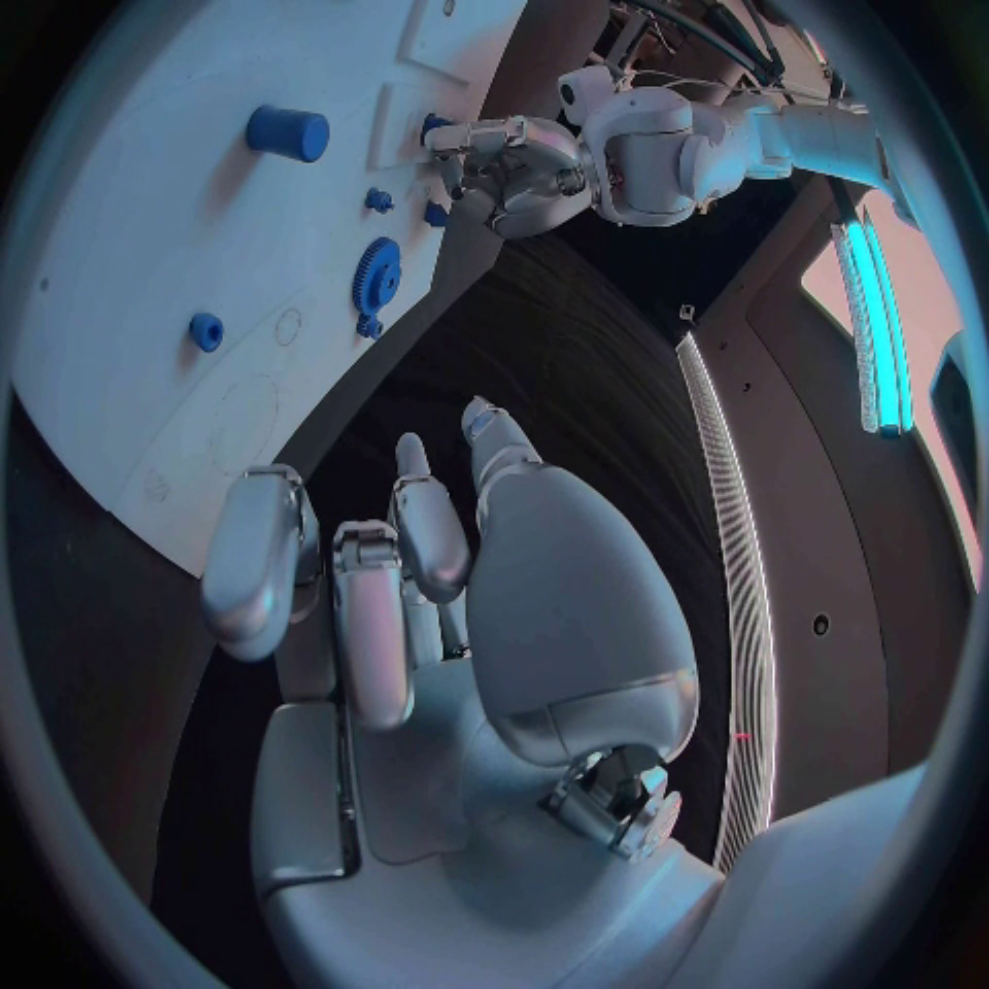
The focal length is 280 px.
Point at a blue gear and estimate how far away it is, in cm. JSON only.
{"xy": [380, 273], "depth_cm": 19.9}
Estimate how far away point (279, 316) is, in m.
0.13
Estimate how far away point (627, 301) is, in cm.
217.0
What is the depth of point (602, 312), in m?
1.72
